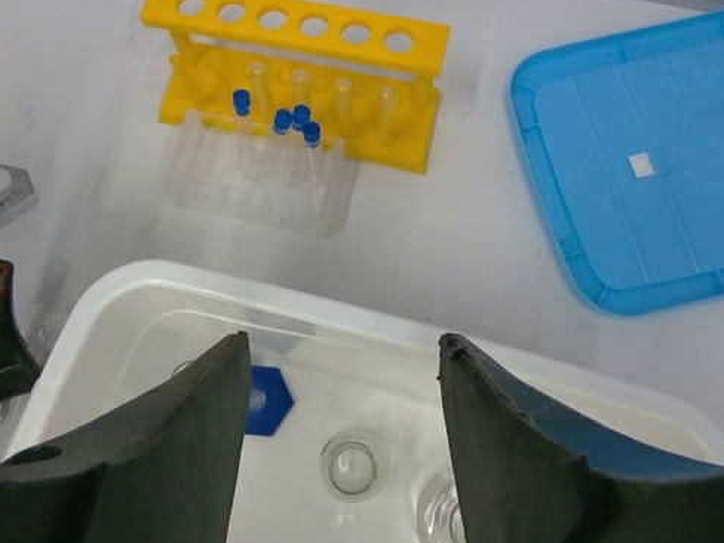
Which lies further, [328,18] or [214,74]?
[214,74]

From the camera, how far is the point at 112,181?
1.609 feet

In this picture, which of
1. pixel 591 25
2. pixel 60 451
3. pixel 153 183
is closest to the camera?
pixel 60 451

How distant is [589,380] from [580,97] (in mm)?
314

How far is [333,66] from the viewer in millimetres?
507

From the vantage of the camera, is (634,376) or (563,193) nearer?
(634,376)

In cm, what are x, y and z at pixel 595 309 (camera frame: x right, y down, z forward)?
(18.4, 3.0, 45.7)

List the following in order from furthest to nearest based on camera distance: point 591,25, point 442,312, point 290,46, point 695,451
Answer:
1. point 591,25
2. point 442,312
3. point 290,46
4. point 695,451

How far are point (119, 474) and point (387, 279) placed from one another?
0.405m

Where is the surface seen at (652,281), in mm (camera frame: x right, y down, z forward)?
(227, 8, 456)

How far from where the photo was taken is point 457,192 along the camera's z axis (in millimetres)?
485

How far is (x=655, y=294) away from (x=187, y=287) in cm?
35.7

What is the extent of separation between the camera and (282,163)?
48.8 cm

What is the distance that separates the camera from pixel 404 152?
18.90 inches

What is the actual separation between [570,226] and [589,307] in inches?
2.63

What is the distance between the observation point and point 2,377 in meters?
0.384

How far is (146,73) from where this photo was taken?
1.700 ft

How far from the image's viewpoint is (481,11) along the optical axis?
532 millimetres

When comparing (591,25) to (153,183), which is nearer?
(153,183)

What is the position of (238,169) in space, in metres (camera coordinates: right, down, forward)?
(-0.105, -0.086, 0.488)

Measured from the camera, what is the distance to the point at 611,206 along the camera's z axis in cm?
47.0

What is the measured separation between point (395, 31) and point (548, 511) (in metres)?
0.409

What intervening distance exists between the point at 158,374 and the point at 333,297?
0.506ft
